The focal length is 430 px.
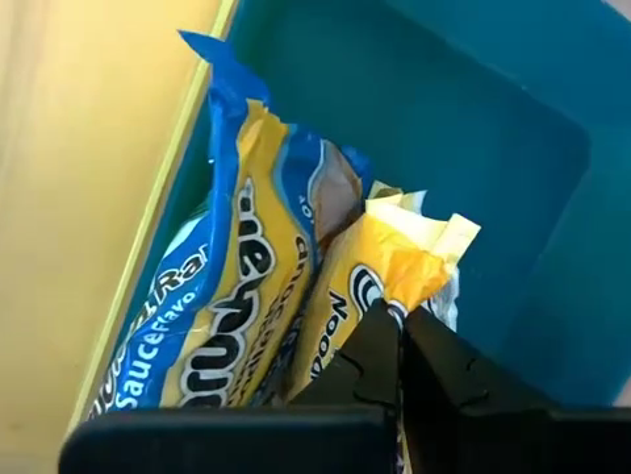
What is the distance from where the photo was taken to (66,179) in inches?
6.52

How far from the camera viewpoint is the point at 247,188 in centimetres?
10.3

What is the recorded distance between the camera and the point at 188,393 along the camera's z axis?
0.352 feet

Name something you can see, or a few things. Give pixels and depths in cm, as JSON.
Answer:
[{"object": "blue bin", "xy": [525, 171], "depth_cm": 19.8}, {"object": "yellow-and-blue noodle packet", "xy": [228, 303], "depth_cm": 10.3}]

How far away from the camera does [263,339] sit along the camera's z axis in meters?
0.119

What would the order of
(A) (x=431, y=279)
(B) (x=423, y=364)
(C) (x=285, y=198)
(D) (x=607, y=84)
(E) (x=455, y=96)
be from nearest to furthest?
(B) (x=423, y=364) → (A) (x=431, y=279) → (C) (x=285, y=198) → (D) (x=607, y=84) → (E) (x=455, y=96)

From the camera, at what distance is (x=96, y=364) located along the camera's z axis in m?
0.188

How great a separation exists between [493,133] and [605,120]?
0.050 m

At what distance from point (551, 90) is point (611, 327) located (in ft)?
0.345

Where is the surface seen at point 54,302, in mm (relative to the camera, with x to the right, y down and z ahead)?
(-103, 26, 178)

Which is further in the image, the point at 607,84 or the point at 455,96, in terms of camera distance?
the point at 455,96

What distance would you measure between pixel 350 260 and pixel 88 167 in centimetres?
11.0

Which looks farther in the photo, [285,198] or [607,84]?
[607,84]

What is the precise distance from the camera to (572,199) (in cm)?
20.5

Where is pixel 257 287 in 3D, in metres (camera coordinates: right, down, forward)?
(-0.014, 0.013, 0.108)

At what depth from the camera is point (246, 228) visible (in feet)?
0.337

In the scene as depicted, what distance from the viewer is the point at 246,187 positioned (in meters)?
0.102

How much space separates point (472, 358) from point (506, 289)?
16.4cm
